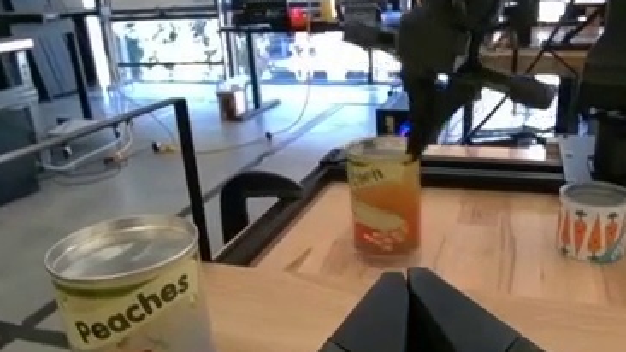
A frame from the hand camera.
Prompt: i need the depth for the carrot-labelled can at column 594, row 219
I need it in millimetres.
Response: Looks like 479 mm.

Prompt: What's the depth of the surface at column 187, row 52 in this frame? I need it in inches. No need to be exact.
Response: I'd say 173 in.

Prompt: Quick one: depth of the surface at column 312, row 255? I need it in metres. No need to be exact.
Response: 0.55 m.

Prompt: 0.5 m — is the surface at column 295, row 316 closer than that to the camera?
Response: yes

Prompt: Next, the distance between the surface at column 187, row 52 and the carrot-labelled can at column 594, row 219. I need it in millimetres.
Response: 4222 mm

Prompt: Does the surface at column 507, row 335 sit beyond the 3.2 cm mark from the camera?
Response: yes

